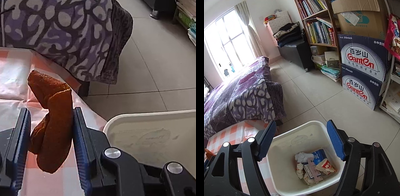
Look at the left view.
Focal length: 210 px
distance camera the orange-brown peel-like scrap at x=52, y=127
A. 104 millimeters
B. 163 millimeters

A.

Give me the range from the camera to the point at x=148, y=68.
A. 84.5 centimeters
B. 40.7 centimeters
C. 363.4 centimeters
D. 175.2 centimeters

A.

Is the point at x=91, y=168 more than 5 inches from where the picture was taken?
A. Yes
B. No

B.

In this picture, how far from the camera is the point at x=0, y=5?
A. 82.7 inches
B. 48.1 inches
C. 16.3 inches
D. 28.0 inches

C.

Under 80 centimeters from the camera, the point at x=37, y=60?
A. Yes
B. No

A.

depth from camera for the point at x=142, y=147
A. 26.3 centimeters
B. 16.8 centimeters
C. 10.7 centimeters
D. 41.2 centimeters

D.

